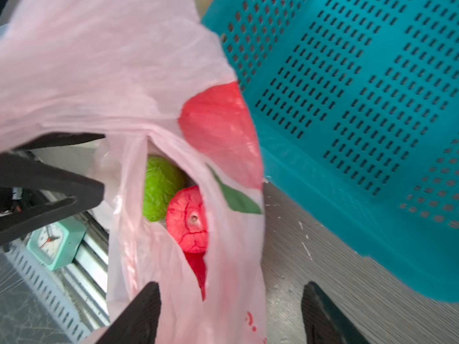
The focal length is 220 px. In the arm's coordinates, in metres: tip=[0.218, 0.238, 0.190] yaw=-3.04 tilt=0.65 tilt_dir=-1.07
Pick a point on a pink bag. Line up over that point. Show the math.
Pink bag: pixel (106, 60)
Where the gripper would land: (282, 231)
Gap right in the picture ≈ -0.037 m
Gap up in the picture ≈ 0.081 m
Picture right, in the arm's axes = (cos(yaw), sin(yaw)) = (cos(-3.04), sin(-3.04)) = (-0.995, -0.101)
Picture up, in the arm's axes = (-sin(yaw), cos(yaw)) = (0.101, -0.995)
Move = gap right × picture right + gap up × picture up = -0.037 × (-0.995, -0.101) + 0.081 × (0.101, -0.995) = (0.045, -0.077) m
New position = tip + move = (0.218, 0.238) + (0.045, -0.077) = (0.263, 0.161) m
Distance to move = √(0.045² + (-0.077)²) = 0.089 m
Lined up before the move (within 0.02 m)? 0.089 ≥ 0.02, so no
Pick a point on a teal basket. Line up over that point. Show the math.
Teal basket: pixel (399, 68)
Where the gripper would land: (282, 231)
Gap right in the picture ≈ 0.125 m
Gap up in the picture ≈ 0.160 m
Picture right, in the arm's axes = (cos(yaw), sin(yaw)) = (cos(-3.04), sin(-3.04)) = (-0.995, -0.101)
Picture up, in the arm's axes = (-sin(yaw), cos(yaw)) = (0.101, -0.995)
Move = gap right × picture right + gap up × picture up = 0.125 × (-0.995, -0.101) + 0.160 × (0.101, -0.995) = (-0.108, -0.172) m
New position = tip + move = (0.218, 0.238) + (-0.108, -0.172) = (0.110, 0.066) m
Distance to move = √((-0.108)² + (-0.172)²) = 0.203 m
Lined up before the move (within 0.02 m)? 0.203 ≥ 0.02, so no
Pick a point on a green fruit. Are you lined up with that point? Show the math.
Green fruit: pixel (166, 189)
Where the gripper would land: (282, 231)
Gap right in the picture ≈ -0.119 m
Gap up in the picture ≈ 0.044 m
Picture right, in the arm's axes = (cos(yaw), sin(yaw)) = (cos(-3.04), sin(-3.04)) = (-0.995, -0.101)
Picture up, in the arm's axes = (-sin(yaw), cos(yaw)) = (0.101, -0.995)
Move = gap right × picture right + gap up × picture up = -0.119 × (-0.995, -0.101) + 0.044 × (0.101, -0.995) = (0.123, -0.032) m
New position = tip + move = (0.218, 0.238) + (0.123, -0.032) = (0.341, 0.206) m
Distance to move = √(0.123² + (-0.032)²) = 0.127 m
Lined up (within 0.02 m)? 0.127 ≥ 0.02, so no
